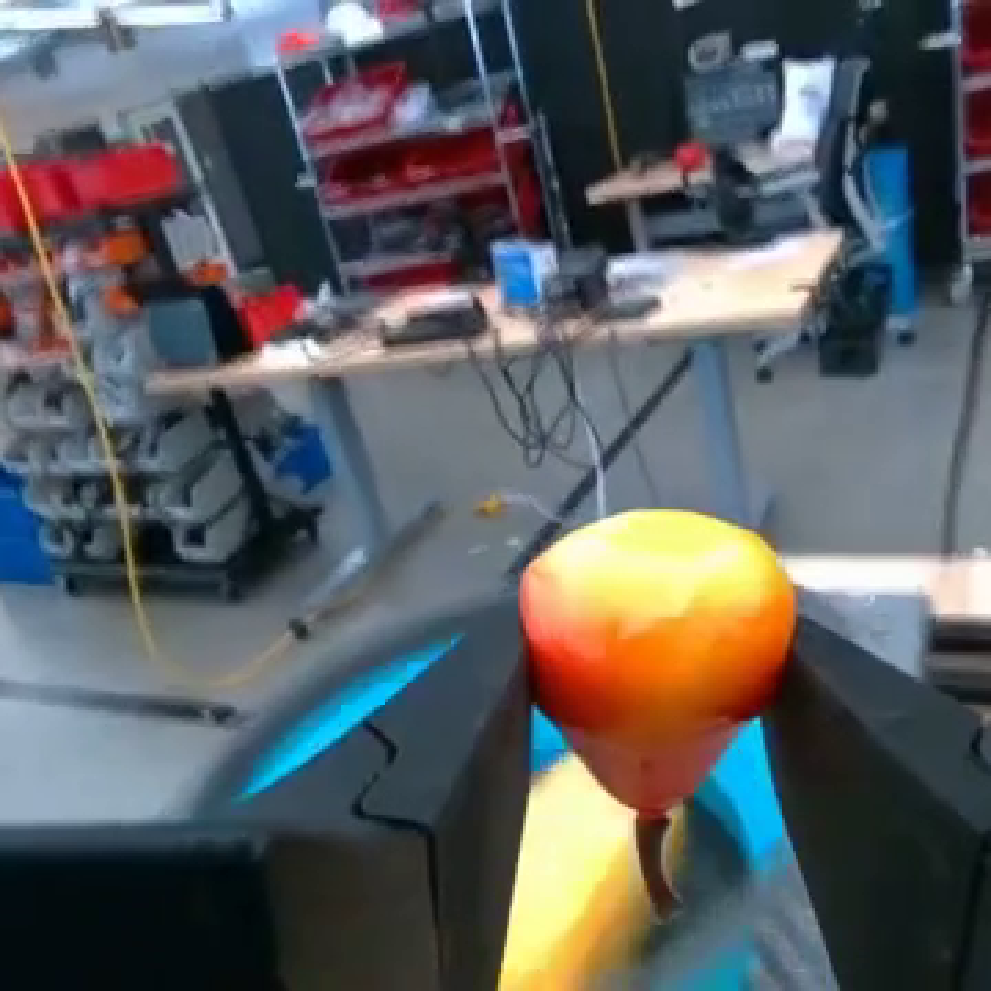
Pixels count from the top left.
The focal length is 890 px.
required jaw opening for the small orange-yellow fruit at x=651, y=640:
3 cm
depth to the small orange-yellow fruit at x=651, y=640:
9 cm
